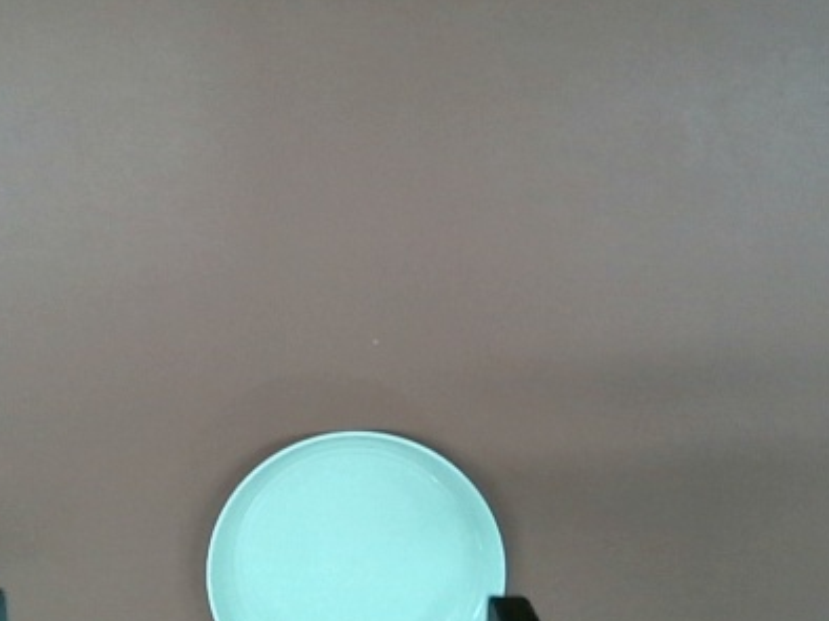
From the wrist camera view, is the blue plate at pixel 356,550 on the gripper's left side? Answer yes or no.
No
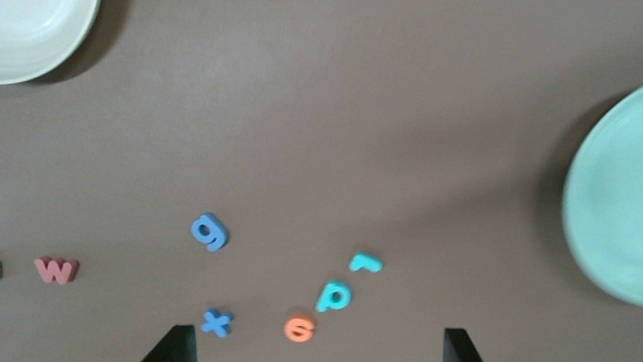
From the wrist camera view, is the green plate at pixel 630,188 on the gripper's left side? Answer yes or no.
No
